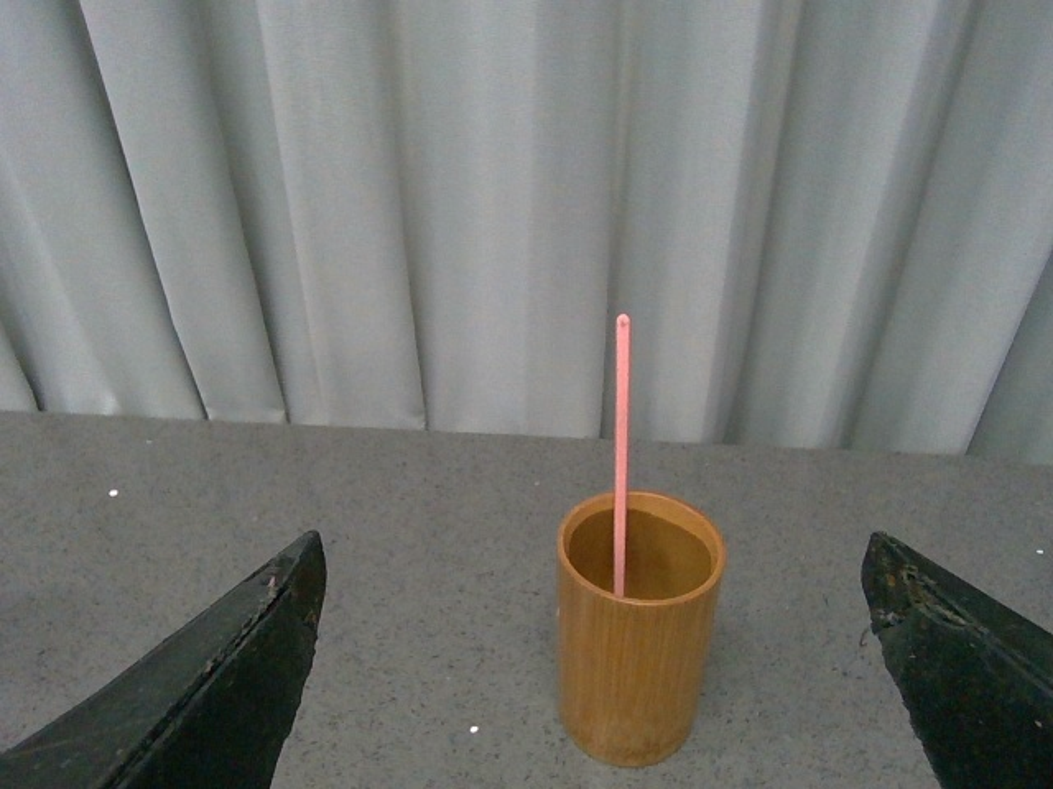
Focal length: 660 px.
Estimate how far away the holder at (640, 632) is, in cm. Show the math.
Actual size ≈ 7.5 cm
Opposite edges: (560, 628), (711, 628)
Apparent size = 711 - 560 = 151 px
Distance = focal length * actual size / apparent size = 660 * 7.5 / 151 = 32.8 cm
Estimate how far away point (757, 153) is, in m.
0.51
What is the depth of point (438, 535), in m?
0.52
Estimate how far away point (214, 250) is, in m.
0.56
